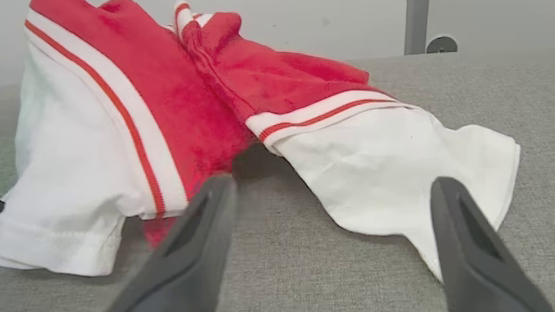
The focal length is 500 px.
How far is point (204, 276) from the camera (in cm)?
8.7
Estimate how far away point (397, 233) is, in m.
0.25
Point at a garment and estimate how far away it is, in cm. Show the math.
Position in the image: (130, 131)
Edges: (90, 274), (153, 20)
Size in the image = √((153 − 90)² + (274 − 20)²) = 262 px
True size ≈ 13.6 cm
Distance from the camera = focal length × true size ÷ size in the image = 500 × 13.6 ÷ 262 = 26.0 cm
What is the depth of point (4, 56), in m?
0.61
